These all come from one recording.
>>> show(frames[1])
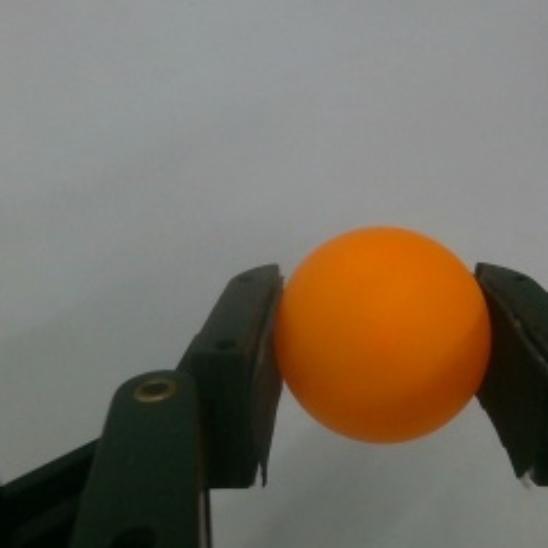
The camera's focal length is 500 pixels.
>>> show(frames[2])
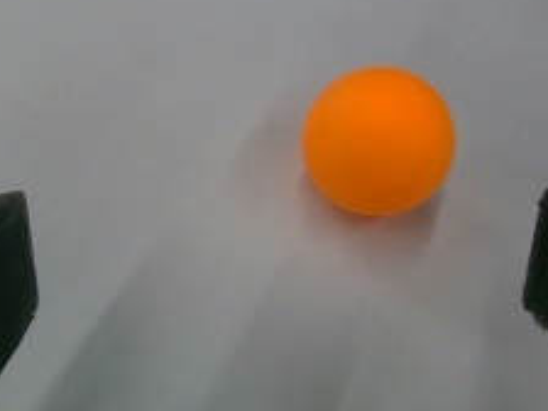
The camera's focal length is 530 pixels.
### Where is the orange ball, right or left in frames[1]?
right

